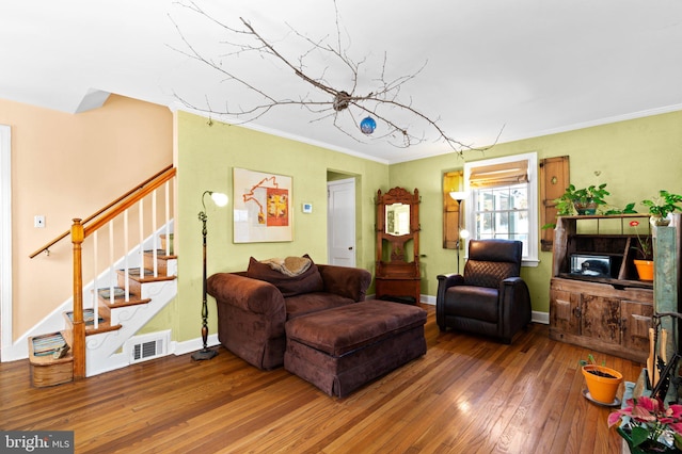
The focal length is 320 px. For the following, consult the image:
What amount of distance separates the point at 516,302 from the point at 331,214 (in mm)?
3093

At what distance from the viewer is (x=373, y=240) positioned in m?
5.24

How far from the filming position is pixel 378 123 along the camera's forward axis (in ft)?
11.8

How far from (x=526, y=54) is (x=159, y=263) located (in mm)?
3671

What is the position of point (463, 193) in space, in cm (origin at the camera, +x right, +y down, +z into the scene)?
(164, -45, 425)

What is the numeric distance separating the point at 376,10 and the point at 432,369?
8.71ft

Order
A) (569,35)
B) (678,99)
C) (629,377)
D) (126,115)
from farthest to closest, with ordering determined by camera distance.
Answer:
(126,115) > (678,99) > (629,377) > (569,35)

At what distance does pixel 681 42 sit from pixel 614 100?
3.28 ft

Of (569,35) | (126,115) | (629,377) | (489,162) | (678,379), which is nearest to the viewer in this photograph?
(678,379)

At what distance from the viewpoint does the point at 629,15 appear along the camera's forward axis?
1821mm

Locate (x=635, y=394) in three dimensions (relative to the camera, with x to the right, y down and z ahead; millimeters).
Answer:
(1892, 1080, 2036)

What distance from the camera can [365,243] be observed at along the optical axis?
5.08 meters

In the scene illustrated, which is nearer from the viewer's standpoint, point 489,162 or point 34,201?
point 34,201

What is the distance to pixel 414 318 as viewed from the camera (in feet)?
9.19

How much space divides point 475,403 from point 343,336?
1.01 metres

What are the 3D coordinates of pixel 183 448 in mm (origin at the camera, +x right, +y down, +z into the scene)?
(-861, 1207, 1731)

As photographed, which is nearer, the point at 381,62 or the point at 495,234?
the point at 381,62

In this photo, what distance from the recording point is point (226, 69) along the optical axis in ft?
7.88

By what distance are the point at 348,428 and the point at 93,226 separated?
8.24ft

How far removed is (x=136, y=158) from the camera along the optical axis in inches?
147

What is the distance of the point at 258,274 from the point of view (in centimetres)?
311

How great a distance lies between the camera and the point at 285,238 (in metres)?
3.94

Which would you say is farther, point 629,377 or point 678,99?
point 678,99
